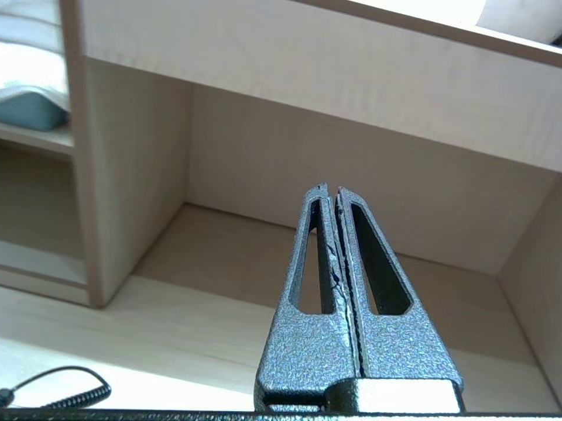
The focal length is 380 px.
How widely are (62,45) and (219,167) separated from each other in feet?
2.25

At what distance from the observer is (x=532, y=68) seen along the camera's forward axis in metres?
0.53

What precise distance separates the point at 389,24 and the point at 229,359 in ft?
2.50

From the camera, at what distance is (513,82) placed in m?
0.54

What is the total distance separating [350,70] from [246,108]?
638 millimetres

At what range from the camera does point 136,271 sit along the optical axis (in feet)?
3.52

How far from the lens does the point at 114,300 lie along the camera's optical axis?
0.98 m

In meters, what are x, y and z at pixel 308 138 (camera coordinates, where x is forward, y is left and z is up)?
(1.180, -0.090, 0.226)

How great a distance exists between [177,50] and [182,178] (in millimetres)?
698

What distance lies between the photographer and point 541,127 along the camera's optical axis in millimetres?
563

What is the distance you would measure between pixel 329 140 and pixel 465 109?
62.0 centimetres

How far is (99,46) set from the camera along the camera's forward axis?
0.62m

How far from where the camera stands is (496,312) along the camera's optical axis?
3.827 ft

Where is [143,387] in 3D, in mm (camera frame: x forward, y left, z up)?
(803, 284, -370)

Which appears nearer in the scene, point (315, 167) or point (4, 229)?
point (4, 229)

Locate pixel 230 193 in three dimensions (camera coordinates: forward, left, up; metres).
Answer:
(1.324, 0.169, 0.060)

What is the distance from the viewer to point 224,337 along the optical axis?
93.6 cm

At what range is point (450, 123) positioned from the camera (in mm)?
584

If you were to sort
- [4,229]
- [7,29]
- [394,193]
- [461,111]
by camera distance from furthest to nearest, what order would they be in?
[394,193]
[4,229]
[7,29]
[461,111]

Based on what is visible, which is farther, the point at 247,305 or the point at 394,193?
the point at 394,193

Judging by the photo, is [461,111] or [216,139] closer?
[461,111]

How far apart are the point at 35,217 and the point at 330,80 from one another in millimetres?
916

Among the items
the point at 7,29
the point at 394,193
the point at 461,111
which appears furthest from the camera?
the point at 394,193
